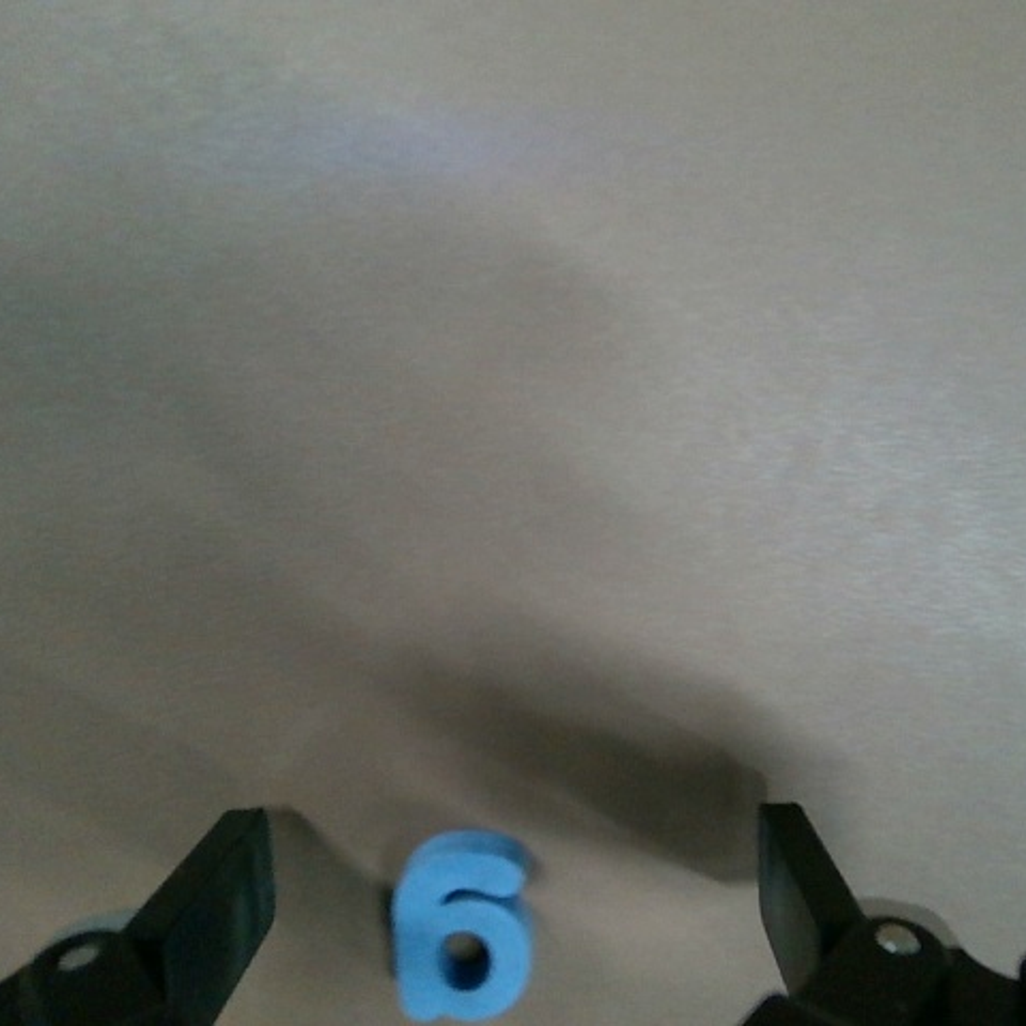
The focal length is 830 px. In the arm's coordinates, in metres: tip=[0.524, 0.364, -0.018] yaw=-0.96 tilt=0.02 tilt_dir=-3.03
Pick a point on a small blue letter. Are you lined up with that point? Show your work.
Small blue letter: at (458, 926)
Going straight down, the gripper lands at: (516, 817)
Error right in the picture ≈ -0.010 m
Error up in the picture ≈ -0.009 m
Picture right, in the arm's axes = (cos(yaw), sin(yaw)) = (cos(-0.96), sin(-0.96)) = (0.574, -0.819)
Picture up, in the arm's axes = (-sin(yaw), cos(yaw)) = (0.819, 0.574)
Move = error right · picture right + error up · picture up = -0.010 · (0.574, -0.819) + (-0.009) · (0.819, 0.574) = (-0.013, 0.003) m
Target = tip + move = (0.524, 0.364) + (-0.013, 0.003) = (0.511, 0.367) m
Length of the move = √((-0.013)² + 0.003²) = 0.013 m
Lined up (within 0.02 m)? 0.013 < 0.02, so yes
